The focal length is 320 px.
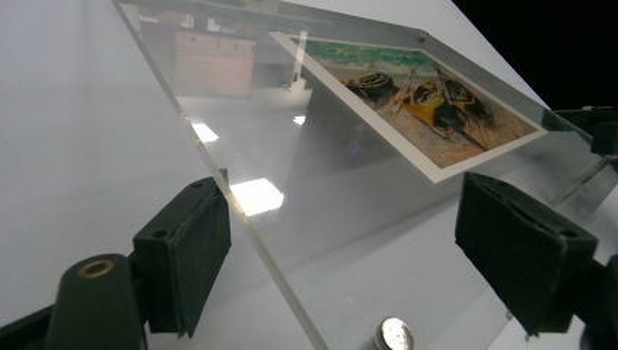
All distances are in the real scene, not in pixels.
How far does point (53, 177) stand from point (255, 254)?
8.0 cm

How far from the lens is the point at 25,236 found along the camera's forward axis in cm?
10.2

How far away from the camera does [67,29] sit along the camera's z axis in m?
0.153

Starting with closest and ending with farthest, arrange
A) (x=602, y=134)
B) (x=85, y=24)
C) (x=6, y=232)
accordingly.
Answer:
(x=6, y=232), (x=85, y=24), (x=602, y=134)

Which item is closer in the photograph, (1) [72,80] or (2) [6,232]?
(2) [6,232]

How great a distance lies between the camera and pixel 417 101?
19.9 centimetres

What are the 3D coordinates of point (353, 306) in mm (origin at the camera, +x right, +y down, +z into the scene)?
(19, 55, 132)

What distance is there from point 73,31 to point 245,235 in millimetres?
133

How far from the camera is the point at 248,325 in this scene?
118 millimetres

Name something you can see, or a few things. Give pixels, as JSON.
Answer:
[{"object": "panel", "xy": [306, 168]}]

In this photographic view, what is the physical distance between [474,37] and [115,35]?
20.81 inches

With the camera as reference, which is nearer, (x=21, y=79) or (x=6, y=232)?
(x=6, y=232)

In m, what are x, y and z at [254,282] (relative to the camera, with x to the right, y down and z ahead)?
(-0.022, 0.043, 0.129)

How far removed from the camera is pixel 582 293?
0.068 metres

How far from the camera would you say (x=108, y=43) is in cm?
16.0

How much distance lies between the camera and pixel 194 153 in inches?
5.86

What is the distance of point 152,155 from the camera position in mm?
138

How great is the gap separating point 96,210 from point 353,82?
0.476 feet
